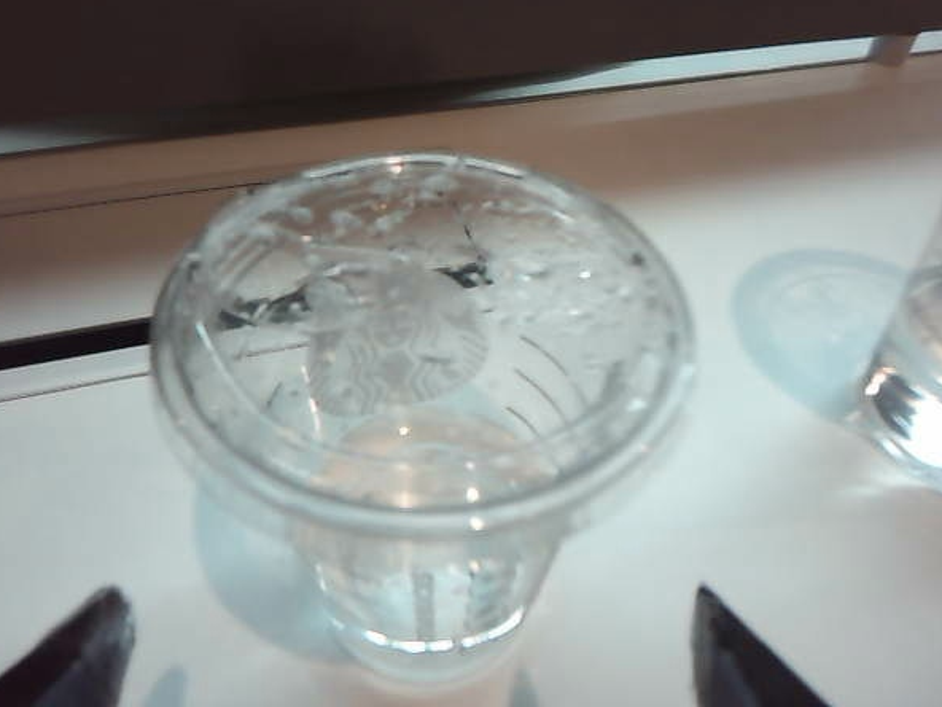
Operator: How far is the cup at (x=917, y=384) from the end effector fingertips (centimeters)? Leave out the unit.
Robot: 19.6
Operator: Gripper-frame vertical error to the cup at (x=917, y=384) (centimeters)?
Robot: down 4.5
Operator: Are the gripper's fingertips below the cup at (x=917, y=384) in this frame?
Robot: yes
